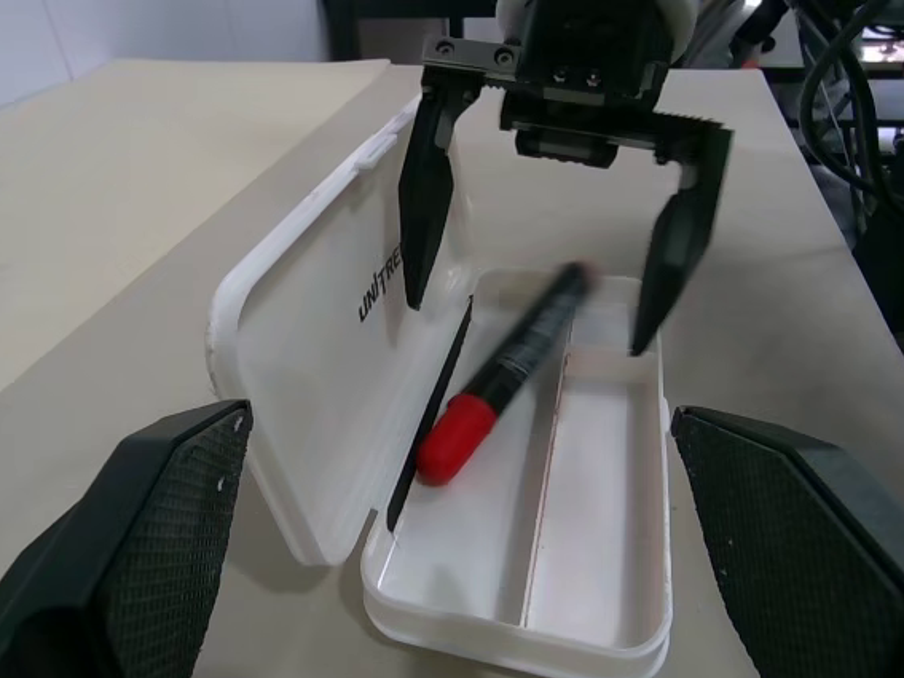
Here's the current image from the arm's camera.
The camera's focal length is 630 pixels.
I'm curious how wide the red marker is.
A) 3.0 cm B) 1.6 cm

B) 1.6 cm

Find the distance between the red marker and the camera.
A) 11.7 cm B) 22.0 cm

B) 22.0 cm

